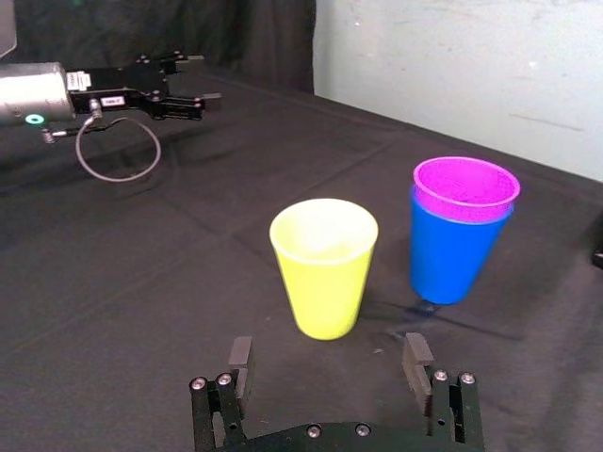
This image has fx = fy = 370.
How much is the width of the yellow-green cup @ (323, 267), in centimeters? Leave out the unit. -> 5.7
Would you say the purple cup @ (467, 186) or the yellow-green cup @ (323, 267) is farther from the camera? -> purple cup
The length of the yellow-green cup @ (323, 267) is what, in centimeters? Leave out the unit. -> 9.5
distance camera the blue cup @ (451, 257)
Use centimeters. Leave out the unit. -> 24.2
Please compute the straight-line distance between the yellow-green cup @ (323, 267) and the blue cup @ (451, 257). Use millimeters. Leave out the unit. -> 95
